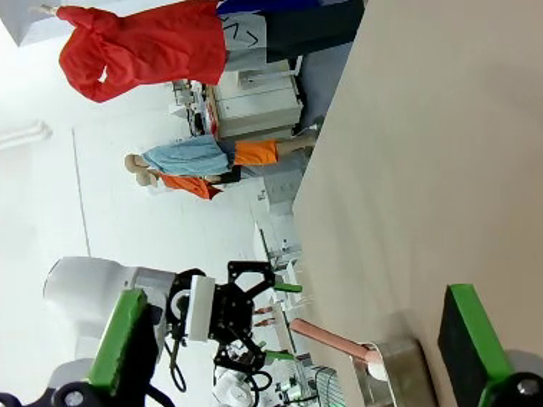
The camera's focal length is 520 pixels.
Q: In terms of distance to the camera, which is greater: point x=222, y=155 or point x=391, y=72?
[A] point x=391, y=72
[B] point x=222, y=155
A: B
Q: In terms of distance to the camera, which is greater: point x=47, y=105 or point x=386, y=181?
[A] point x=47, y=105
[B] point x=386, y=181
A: A
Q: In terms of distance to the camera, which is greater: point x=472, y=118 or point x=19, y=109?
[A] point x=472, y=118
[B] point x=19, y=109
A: B
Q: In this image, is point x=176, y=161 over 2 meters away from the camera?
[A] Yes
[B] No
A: A
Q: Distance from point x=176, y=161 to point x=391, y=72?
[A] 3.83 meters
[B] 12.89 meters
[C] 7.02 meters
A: A
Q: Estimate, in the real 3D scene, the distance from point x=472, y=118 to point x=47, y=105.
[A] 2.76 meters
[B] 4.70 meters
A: B
